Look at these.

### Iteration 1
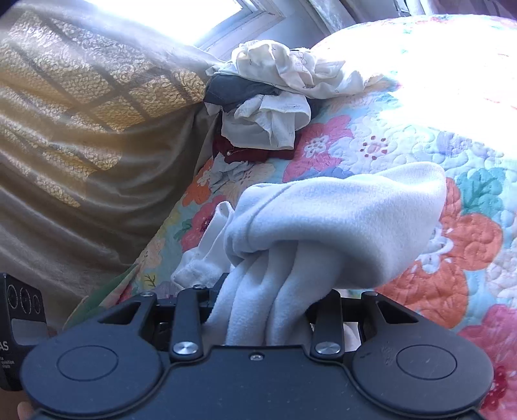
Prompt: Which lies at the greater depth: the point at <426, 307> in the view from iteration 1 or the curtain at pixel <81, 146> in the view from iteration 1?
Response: curtain at pixel <81, 146> in the view from iteration 1

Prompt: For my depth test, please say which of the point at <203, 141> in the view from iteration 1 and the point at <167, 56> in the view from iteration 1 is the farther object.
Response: point at <203, 141> in the view from iteration 1


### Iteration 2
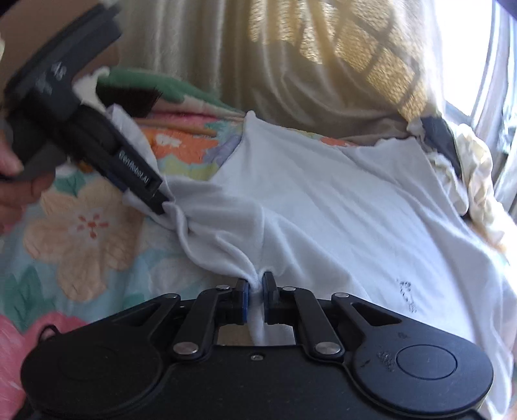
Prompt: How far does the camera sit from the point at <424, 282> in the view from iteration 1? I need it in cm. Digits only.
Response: 20.7

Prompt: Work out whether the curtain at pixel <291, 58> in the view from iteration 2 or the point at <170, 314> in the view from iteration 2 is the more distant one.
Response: curtain at pixel <291, 58> in the view from iteration 2

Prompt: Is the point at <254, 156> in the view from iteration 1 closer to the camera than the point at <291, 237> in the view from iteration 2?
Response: No.

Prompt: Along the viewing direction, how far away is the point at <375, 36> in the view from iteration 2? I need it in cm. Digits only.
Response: 49.6

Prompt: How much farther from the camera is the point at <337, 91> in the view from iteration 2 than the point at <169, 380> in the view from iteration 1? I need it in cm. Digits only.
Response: 66.9

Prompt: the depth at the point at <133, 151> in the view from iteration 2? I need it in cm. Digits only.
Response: 15.2

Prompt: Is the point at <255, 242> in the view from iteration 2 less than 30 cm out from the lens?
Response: Yes.

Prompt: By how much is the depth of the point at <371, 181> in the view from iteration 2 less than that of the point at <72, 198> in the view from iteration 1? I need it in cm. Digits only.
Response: 21.2

